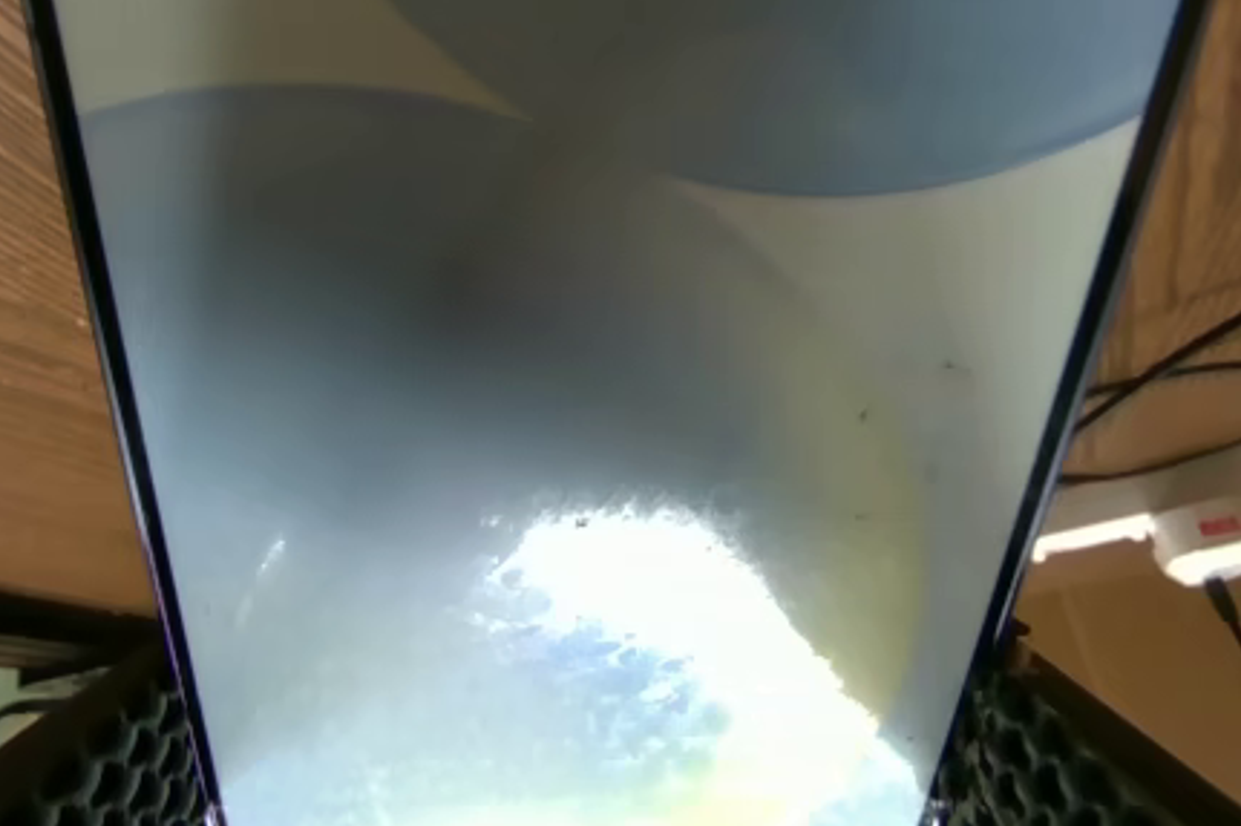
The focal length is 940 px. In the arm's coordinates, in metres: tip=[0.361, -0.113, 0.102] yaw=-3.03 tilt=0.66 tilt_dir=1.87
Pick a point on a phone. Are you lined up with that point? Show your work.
Phone: pixel (606, 151)
Going straight down, the gripper lands at: (526, 689)
Offset right in the image ≈ 0.010 m
Offset up in the image ≈ 0.045 m
Image right, in the arm's axes = (cos(yaw), sin(yaw)) = (cos(-3.03), sin(-3.03)) = (-0.994, -0.111)
Image up, in the arm's axes = (-sin(yaw), cos(yaw)) = (0.111, -0.994)
Move = offset right * image right + offset up * image up = 0.010 * (-0.994, -0.111) + 0.045 * (0.111, -0.994) = (-0.005, -0.046) m
New position = tip + move = (0.361, -0.113) + (-0.005, -0.046) = (0.356, -0.159) m
Length of the move = sqrt((-0.005)^2 + (-0.046)^2) = 0.046 m
Lined up (within 0.02 m)? 0.046 >= 0.02, so no
